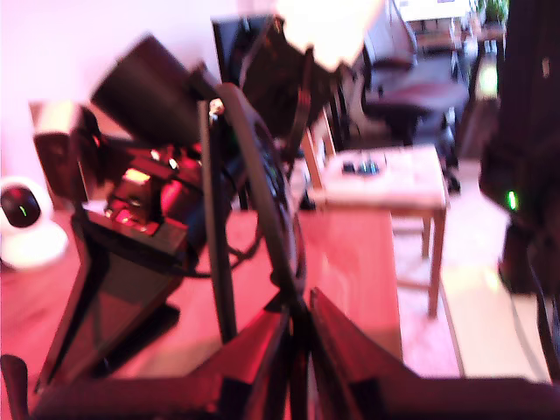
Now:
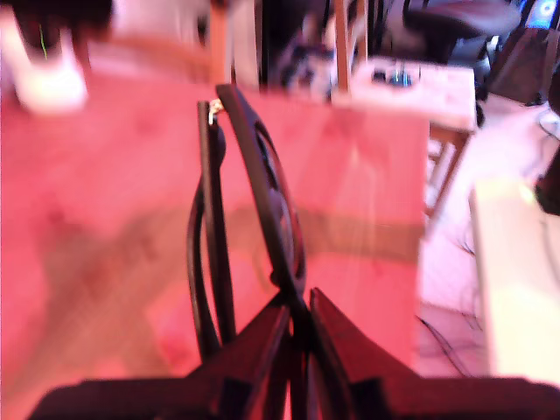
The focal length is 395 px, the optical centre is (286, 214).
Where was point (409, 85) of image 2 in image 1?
[378, 172]
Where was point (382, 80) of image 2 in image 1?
[352, 171]
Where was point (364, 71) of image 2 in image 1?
[334, 165]
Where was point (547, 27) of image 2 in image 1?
[495, 96]
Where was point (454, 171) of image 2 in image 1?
[439, 244]
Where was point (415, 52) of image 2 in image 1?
[382, 136]
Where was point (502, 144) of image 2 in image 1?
[482, 207]
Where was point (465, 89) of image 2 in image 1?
[431, 168]
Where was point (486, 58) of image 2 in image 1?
[448, 129]
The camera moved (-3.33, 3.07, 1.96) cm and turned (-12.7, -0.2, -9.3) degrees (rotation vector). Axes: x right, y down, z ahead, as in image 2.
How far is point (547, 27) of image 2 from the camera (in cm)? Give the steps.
In image 1: (495, 96)
Lens distortion: small
With the camera's turn undone = (495, 96) rotated by (12.7, 0.2, 9.3) degrees = (540, 33)
Disparity in x = 540 - 547 = -7 px, too small to triangulate
Estimated depth: about 254.7 cm
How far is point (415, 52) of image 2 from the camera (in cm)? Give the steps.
In image 1: (382, 136)
Lens distortion: small
With the camera's turn undone = (382, 136) rotated by (12.7, 0.2, 9.3) degrees = (410, 58)
Disparity in y = 58 - 52 = 6 px, too small to triangulate
Estimated depth: about 291.9 cm
